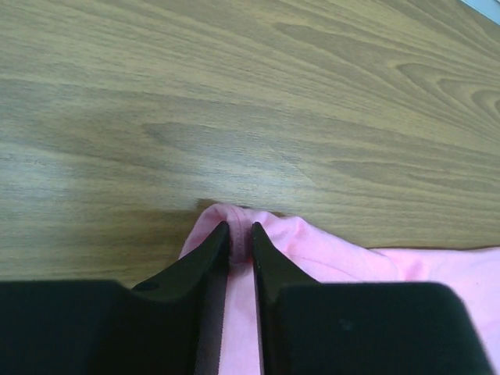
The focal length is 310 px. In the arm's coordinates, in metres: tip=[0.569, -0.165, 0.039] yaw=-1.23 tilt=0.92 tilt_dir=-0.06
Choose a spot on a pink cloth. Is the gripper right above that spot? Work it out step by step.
Pink cloth: pixel (329, 258)
Spot straight below the gripper: (231, 221)
Gap right in the image ~ 0.071 m
Gap up in the image ~ -0.030 m
Image right, in the arm's axes = (cos(yaw), sin(yaw)) = (cos(-1.23), sin(-1.23)) = (0.334, -0.942)
Image up, in the arm's axes = (-sin(yaw), cos(yaw)) = (0.942, 0.334)
Move = gap right * image right + gap up * image up = 0.071 * (0.334, -0.942) + (-0.030) * (0.942, 0.334) = (-0.005, -0.077) m
Target = tip + move = (0.569, -0.165) + (-0.005, -0.077) = (0.564, -0.242) m
Length of the move = sqrt((-0.005)**2 + (-0.077)**2) = 0.077 m
Lined up (within 0.02 m)? 0.077 >= 0.02, so no
